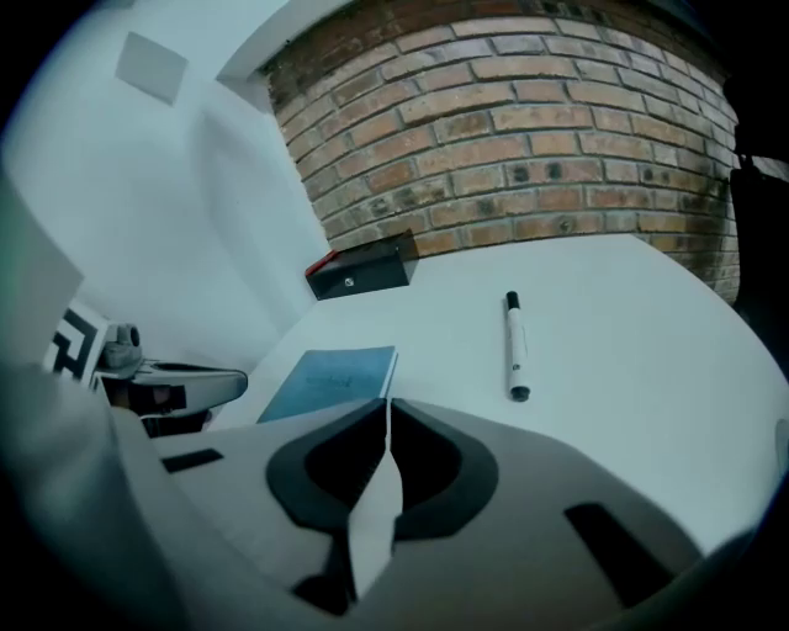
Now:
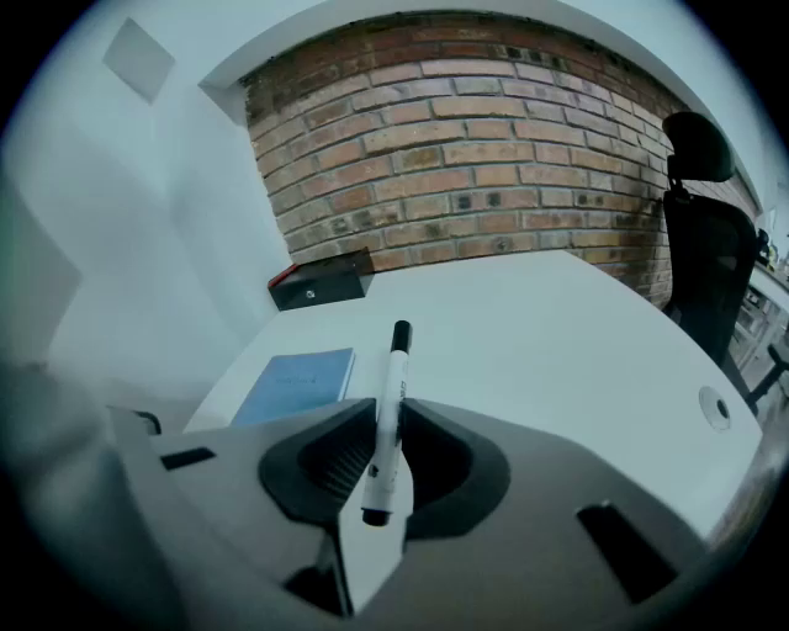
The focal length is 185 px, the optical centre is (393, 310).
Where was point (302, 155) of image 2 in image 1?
[334, 134]
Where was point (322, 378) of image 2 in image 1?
[357, 379]
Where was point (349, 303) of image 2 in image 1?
[392, 292]
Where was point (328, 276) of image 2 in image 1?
[369, 263]
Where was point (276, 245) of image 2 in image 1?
[313, 231]
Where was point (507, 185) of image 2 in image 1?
[567, 155]
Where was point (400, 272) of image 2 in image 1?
[447, 257]
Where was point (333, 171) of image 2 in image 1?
[369, 148]
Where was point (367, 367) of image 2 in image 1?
[413, 366]
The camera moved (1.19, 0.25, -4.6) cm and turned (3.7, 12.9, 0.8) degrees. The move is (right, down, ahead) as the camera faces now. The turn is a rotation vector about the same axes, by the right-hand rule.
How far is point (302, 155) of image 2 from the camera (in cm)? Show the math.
Match in image 1: (334, 134)
Lens distortion: too large to triangulate
Depth by eye ≈ 36.6 cm
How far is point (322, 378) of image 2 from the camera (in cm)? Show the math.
Match in image 1: (357, 379)
Lens distortion: small
With the camera's turn undone = (357, 379) rotated by (-3.7, -12.9, -0.8) degrees = (310, 400)
Disparity in y = 400 − 378 = 22 px
Pixels from centre = 400 − 310 = 90 px
Depth = (focal length × move down − pixels from centre × move ahead) ÷ disparity = (185 × 0.25 − 90 × (-4.6)) ÷ 22 = (46.25 − (-414)) ÷ 22 = 460.25 ÷ 22 = 20.9 cm
